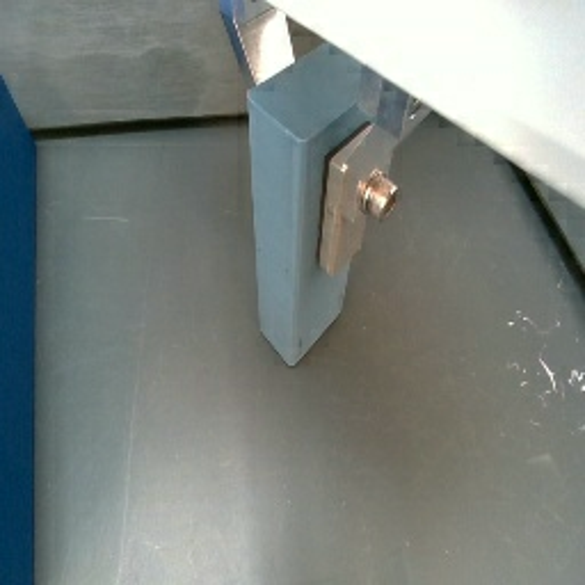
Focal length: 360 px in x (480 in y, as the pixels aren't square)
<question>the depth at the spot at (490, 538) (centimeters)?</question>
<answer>about 14.7 centimeters</answer>
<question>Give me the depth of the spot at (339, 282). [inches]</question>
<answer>about 7.3 inches</answer>
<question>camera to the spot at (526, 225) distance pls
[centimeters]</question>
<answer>about 23.1 centimeters</answer>
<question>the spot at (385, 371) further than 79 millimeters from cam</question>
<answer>yes</answer>
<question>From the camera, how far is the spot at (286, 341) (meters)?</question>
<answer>about 0.180 meters</answer>
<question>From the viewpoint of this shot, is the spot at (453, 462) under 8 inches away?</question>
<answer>yes</answer>
